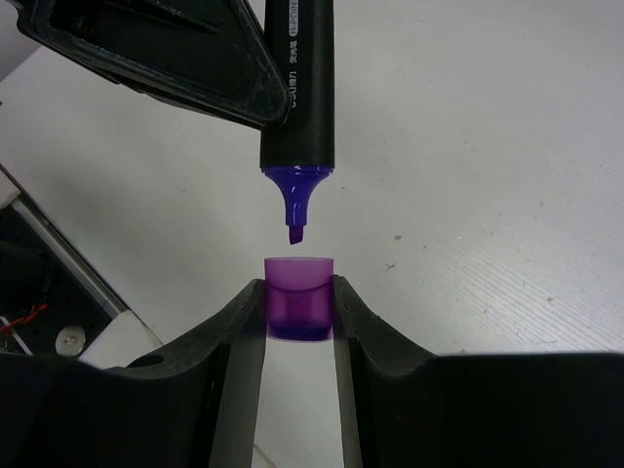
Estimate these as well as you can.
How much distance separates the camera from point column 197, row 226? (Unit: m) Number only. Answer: 0.377
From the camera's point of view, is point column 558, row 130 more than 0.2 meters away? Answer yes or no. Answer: Yes
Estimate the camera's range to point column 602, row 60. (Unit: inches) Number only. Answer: 14.3
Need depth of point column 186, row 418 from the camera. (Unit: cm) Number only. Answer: 5.4
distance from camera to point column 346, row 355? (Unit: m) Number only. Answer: 0.080
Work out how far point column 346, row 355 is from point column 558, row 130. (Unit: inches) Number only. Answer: 14.4
